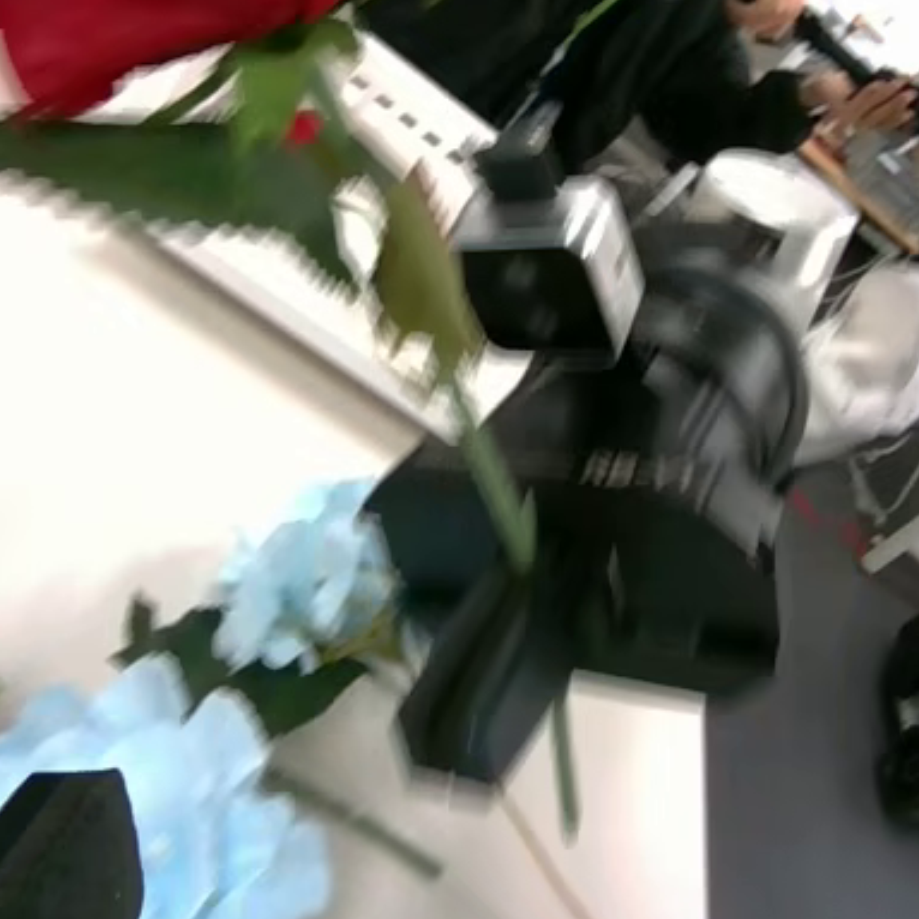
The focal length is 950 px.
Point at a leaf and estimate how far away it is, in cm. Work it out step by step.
Pixel: (281, 701)
Edges: (124, 628), (329, 705)
Apparent span = sqrt((329 - 124)^2 + (705 - 628)^2) = 219 px
Actual span ≈ 9.9 cm
Depth = focal length * actual span / apparent span = 950 * 9.9 / 219 = 42.9 cm
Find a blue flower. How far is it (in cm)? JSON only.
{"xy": [226, 884], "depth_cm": 26.9}
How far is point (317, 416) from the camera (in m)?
0.590
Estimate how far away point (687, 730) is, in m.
0.609
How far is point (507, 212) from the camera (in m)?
0.263
